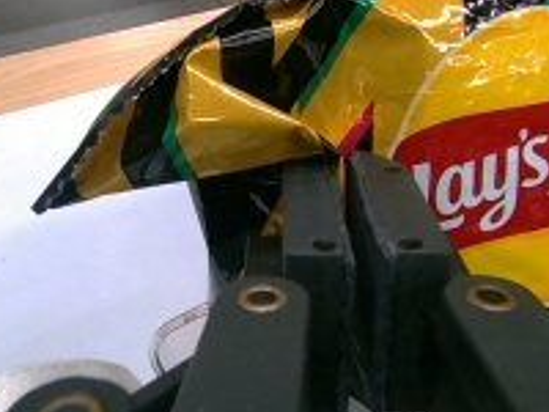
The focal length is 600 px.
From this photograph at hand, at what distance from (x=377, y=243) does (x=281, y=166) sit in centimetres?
4.6

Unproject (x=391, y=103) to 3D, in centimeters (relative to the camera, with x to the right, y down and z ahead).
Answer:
(2.2, -2.0, 11.3)

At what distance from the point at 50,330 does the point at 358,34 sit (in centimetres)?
20.3

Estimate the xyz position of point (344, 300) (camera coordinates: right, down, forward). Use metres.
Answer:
(0.009, 0.012, 0.078)

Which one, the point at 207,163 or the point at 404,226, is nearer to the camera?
the point at 404,226

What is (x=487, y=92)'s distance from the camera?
11.5 cm

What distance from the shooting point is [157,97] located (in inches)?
4.39

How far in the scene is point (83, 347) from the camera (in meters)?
0.254

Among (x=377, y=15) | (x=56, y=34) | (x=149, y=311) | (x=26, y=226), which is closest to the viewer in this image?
(x=377, y=15)

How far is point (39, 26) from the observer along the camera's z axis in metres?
1.540

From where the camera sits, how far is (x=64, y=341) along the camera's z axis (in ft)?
0.834

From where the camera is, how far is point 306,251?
0.077 m

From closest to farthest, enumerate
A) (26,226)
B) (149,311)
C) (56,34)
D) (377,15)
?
(377,15) → (149,311) → (26,226) → (56,34)

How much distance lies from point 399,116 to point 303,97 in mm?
19

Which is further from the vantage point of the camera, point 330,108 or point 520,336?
point 330,108

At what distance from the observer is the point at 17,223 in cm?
29.6

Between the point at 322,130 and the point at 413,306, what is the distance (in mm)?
48

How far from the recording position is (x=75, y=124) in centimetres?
35.2

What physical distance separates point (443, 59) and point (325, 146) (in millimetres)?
28

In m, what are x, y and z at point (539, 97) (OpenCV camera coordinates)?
(0.054, -0.022, 0.119)

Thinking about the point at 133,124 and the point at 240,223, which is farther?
the point at 240,223

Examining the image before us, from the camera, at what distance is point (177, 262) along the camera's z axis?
0.288 m

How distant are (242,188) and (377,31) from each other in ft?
0.140
